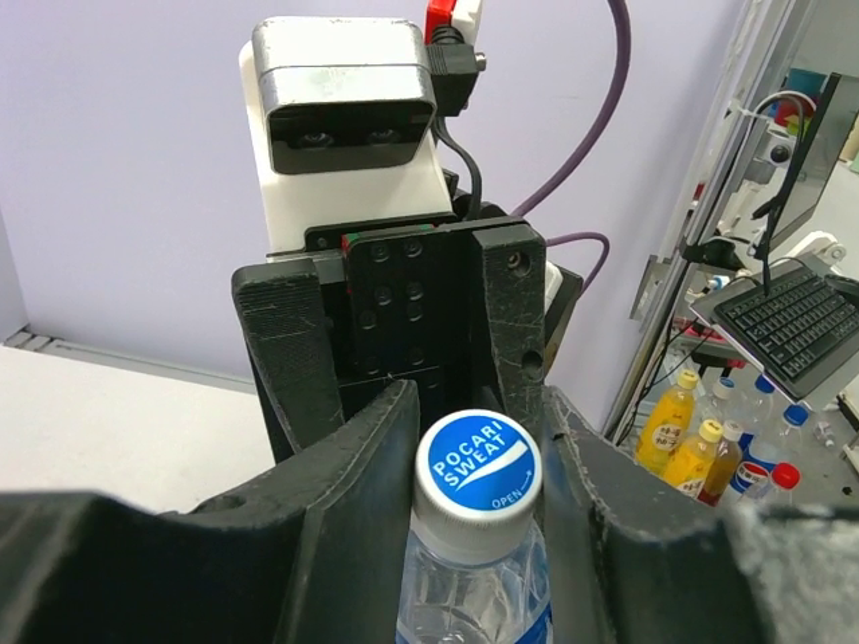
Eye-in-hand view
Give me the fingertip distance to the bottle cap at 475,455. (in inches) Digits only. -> 0.9
